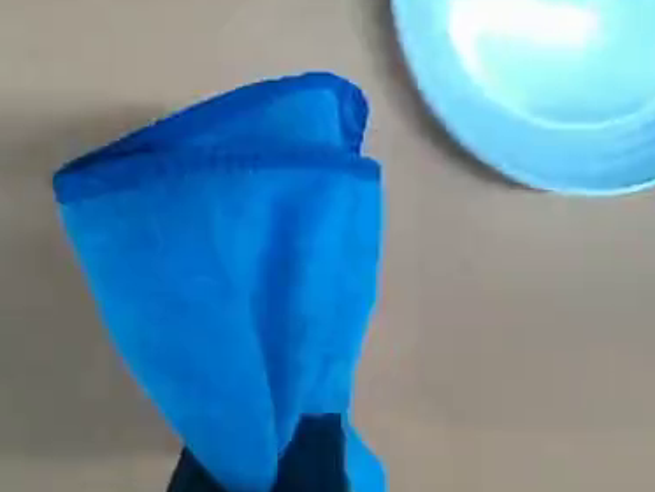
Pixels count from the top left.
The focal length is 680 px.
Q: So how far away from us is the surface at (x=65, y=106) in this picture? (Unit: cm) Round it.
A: The camera is 29 cm from the surface at (x=65, y=106).
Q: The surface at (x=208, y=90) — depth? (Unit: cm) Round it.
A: 30 cm.
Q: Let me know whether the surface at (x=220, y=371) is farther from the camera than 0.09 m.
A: Yep.
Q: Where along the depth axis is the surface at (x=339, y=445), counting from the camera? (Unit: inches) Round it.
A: Around 5 in.
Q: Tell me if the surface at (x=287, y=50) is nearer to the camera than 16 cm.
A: Nope.
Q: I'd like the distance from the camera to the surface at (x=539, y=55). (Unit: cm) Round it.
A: 31 cm or so.
